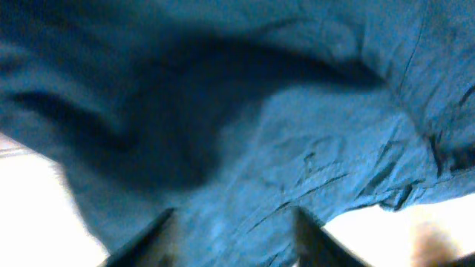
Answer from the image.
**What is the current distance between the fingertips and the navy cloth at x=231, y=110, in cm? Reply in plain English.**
From the fingertips, the distance to the navy cloth at x=231, y=110 comes to 9.2 cm.

